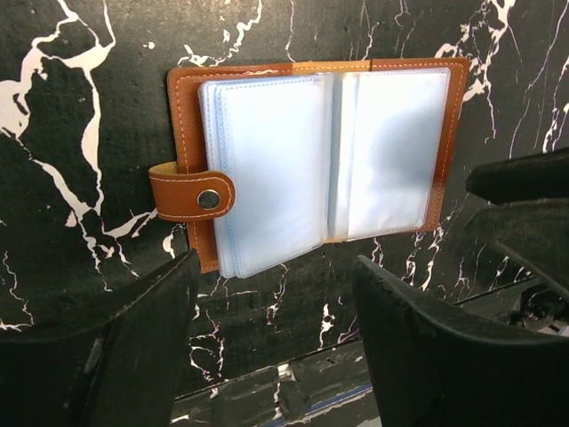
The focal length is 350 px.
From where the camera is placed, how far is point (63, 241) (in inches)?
6.15

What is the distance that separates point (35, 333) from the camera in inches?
2.53

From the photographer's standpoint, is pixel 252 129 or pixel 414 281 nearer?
pixel 252 129

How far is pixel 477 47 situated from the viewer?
0.209 m

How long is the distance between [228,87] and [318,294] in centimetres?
15.4

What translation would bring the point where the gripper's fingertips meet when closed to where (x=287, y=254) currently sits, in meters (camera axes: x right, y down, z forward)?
(0.007, 0.002, 0.041)

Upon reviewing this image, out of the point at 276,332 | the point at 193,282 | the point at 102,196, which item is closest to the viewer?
the point at 193,282

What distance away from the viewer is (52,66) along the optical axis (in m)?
0.129

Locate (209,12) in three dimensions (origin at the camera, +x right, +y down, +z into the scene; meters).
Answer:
(-0.029, -0.084, 0.143)

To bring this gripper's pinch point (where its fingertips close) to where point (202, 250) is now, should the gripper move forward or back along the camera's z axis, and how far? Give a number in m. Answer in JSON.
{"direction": "forward", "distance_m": 0.033}

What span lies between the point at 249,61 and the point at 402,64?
0.261 ft

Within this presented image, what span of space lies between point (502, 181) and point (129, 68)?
18.5 cm

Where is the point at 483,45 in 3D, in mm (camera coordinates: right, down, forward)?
(126, -104, 211)

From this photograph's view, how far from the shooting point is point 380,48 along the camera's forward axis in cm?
18.2

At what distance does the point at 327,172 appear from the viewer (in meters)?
0.183

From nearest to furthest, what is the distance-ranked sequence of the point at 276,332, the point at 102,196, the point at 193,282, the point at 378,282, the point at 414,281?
1. the point at 378,282
2. the point at 193,282
3. the point at 102,196
4. the point at 276,332
5. the point at 414,281

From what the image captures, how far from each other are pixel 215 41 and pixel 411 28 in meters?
0.108

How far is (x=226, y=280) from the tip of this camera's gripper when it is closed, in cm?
6.4

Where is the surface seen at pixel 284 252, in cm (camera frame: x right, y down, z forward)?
(0.3, 1.9, 18.8)

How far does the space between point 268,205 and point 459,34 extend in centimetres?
15.2

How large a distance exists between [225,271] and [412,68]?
141mm

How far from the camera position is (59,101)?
0.441ft

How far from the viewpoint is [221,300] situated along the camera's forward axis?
20.8cm

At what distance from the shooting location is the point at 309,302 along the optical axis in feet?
0.788

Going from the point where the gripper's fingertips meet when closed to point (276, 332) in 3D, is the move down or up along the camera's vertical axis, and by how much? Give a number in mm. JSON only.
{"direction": "down", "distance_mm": 61}

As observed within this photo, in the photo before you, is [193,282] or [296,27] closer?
[193,282]
